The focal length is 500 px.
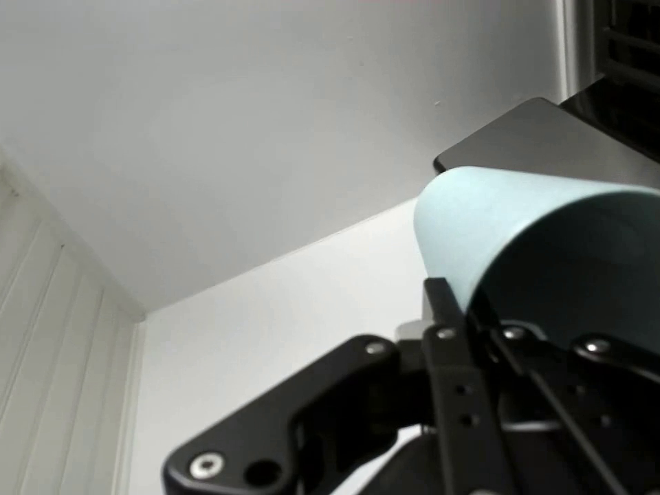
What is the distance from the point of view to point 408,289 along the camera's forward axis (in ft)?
2.528

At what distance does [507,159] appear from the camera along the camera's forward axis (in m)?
0.677

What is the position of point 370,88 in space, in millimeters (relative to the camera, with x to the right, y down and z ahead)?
(66, -253, 801)

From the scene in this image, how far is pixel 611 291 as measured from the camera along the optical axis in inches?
7.47

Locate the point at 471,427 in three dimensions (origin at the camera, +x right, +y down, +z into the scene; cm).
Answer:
(2.4, 3.1, 8.5)

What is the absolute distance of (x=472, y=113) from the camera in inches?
34.20

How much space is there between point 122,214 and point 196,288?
0.633 feet

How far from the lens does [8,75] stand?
68.0 cm

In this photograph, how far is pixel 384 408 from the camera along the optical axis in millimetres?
122

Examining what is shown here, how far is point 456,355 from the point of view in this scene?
0.373 ft

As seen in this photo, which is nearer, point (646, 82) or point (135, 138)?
point (646, 82)

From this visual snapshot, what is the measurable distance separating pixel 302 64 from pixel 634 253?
0.657 m

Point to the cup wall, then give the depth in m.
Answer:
(475, 214), 0.168 m

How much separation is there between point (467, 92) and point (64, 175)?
64.5 centimetres

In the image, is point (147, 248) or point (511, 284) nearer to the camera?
point (511, 284)

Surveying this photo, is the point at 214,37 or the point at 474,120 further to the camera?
the point at 474,120

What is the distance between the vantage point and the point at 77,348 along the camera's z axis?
28.26 inches

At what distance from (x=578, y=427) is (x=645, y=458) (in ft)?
0.039
